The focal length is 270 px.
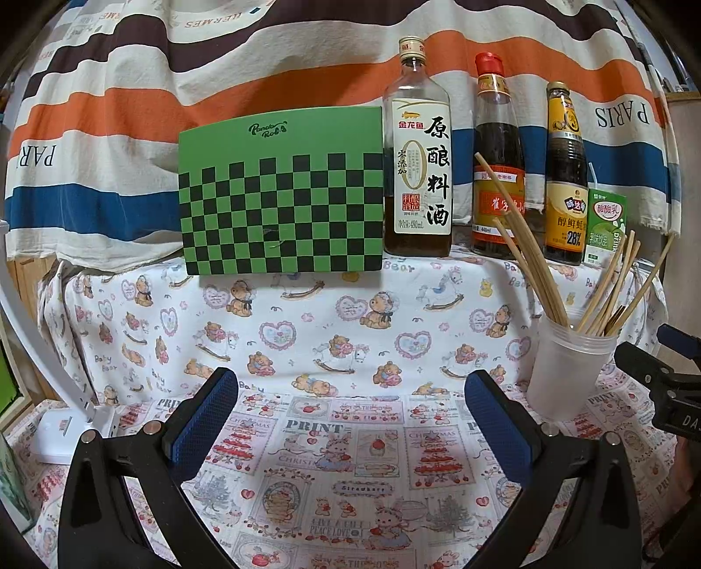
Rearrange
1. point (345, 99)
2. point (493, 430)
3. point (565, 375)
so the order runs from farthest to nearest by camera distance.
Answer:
point (345, 99) > point (565, 375) > point (493, 430)

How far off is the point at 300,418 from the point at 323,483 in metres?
0.081

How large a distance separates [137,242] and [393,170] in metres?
0.317

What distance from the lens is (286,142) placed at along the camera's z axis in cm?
17.6

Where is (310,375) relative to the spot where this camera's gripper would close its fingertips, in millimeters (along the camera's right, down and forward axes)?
(-39, 52, 138)

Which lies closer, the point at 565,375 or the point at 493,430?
the point at 493,430

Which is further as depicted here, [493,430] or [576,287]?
[576,287]

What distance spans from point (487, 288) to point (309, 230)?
0.174 meters

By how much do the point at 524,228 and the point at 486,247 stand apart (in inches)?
3.57

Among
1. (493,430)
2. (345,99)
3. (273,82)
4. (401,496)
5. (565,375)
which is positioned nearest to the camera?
(493,430)

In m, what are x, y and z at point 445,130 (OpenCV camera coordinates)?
(0.094, -0.158, 0.217)

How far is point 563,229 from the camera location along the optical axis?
0.787 feet

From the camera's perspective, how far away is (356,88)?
0.278 metres

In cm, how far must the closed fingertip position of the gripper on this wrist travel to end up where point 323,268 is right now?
9.9

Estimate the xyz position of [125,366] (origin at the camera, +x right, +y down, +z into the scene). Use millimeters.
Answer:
(-320, 106, 276)

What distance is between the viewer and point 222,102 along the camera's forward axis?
220 mm

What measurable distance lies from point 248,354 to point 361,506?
181mm

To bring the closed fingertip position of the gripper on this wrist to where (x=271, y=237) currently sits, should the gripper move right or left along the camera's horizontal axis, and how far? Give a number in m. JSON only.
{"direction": "left", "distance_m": 0.060}

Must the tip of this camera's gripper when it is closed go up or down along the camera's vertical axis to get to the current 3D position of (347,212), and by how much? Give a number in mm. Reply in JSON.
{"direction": "up", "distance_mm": 94}

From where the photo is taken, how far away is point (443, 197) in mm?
239

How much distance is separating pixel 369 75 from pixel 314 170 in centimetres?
22.1

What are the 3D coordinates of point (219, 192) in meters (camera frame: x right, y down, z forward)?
(-0.104, -0.080, 0.188)

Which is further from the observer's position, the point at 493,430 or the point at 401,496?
the point at 401,496

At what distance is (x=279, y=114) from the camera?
168mm

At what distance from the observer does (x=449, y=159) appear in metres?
0.228

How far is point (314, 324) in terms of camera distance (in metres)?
0.248

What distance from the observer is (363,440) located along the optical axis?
0.699 ft
